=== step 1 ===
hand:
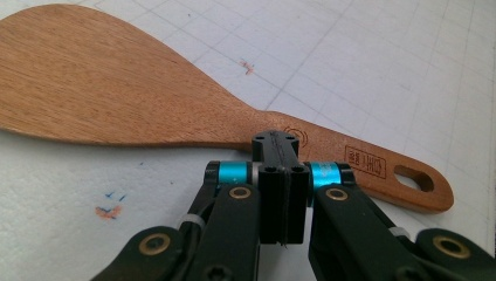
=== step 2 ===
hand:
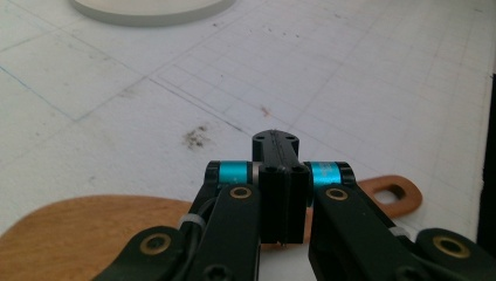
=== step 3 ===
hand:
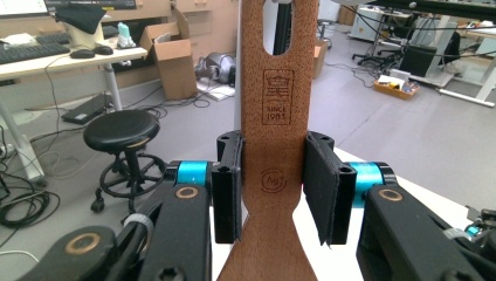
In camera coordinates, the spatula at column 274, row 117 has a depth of 9.5 centimetres.
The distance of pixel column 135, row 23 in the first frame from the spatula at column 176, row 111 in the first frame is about 8.2 centimetres.
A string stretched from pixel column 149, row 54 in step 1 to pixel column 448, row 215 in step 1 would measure 15.9 centimetres.
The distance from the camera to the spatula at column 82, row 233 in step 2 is 12.6 centimetres.
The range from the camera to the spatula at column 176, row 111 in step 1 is 10.2 centimetres.
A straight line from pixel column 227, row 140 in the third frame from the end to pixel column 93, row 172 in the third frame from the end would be 5.5 centimetres long.
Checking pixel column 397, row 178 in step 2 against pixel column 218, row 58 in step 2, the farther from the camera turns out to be pixel column 218, row 58 in step 2.
